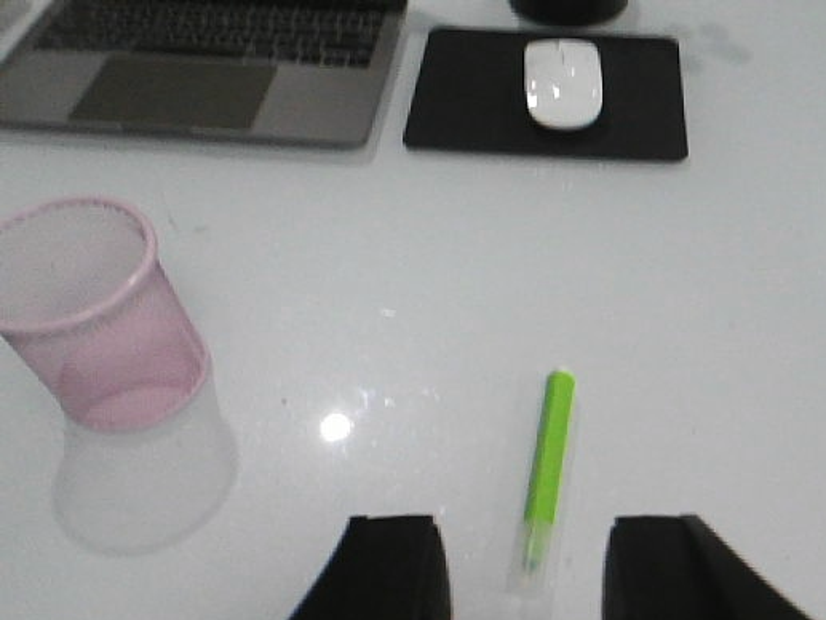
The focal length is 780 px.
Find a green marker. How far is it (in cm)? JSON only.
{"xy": [547, 465], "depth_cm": 40.5}
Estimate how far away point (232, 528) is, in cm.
40.0
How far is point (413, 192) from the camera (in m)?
0.541
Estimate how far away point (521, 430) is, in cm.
43.3
